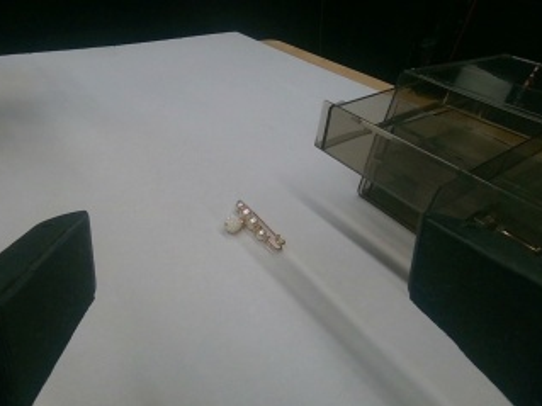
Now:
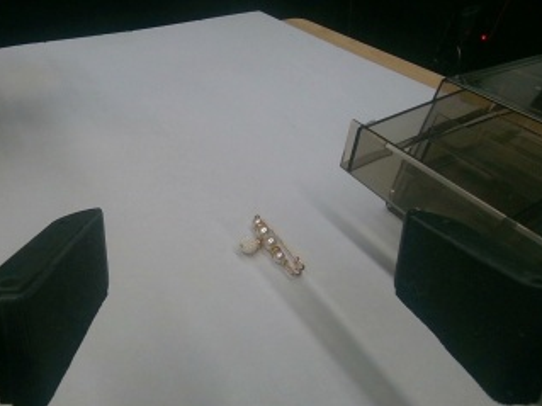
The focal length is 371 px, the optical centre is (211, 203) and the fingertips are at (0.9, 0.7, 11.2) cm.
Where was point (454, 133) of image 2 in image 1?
[415, 121]
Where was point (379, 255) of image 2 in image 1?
[353, 234]
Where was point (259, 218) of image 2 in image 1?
[241, 202]
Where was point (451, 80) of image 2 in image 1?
[409, 73]
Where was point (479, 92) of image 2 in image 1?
[433, 83]
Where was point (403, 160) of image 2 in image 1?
[374, 136]
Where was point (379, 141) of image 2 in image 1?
[351, 117]
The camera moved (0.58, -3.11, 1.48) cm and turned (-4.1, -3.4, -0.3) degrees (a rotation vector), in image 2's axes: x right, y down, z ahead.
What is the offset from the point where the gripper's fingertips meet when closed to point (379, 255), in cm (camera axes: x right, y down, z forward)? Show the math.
Match in image 1: (353, 234)
Lens distortion: small
Corrected for the turn = (353, 234) rotated by (4.1, 3.4, 0.3) degrees = (378, 209)
Disparity in y = 209 - 255 = -46 px
Pixels from centre = 209 - 203 = 6 px
Depth = (focal length × move down - pixels from centre × move ahead) / disparity = (371 × (-3.11) - 6 × 1.48) / (-46) = (-1153.81 - 8.88) / (-46) = -1162.69 / (-46) = 25.3 cm
Right of the camera = (x - centre x) × depth / focal length = (379 - 211) × 25.3 / 371 = 11.5 cm
Down from the camera = (y - centre y) × depth / focal length = (255 - 203) × 25.3 / 371 = 3.5 cm
Offset = (right, down, depth) - fingertips = (11.5, 3.5, 25.3) - (0.9, 0.7, 11.2) = (10.6, 2.8, 14.1) cm
Between the fingers? no
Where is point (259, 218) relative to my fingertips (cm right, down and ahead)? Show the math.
Match in image 1: (241, 202)
Lens distortion: small
Corrected for the turn = (241, 202) rotated by (4.1, 3.4, 0.3) degrees = (263, 176)
Disparity in y = 176 - 218 = -42 px
Pixels from centre = 176 - 203 = -27 px
Depth = (focal length × move down - pixels from centre × move ahead) / disparity = (371 × (-3.11) - (-27) × 1.48) / (-42) = (-1153.81 - (-39.96)) / (-42) = -1113.85 / (-42) = 26.5 cm
Right of the camera = (x - centre x) × depth / focal length = (259 - 211) × 26.5 / 371 = 3.4 cm
Down from the camera = (y - centre y) × depth / focal length = (218 - 203) × 26.5 / 371 = 1.1 cm
Offset = (right, down, depth) - fingertips = (3.4, 1.1, 26.5) - (0.9, 0.7, 11.2) = (2.5, 0.4, 15.3) cm
Between the fingers? no
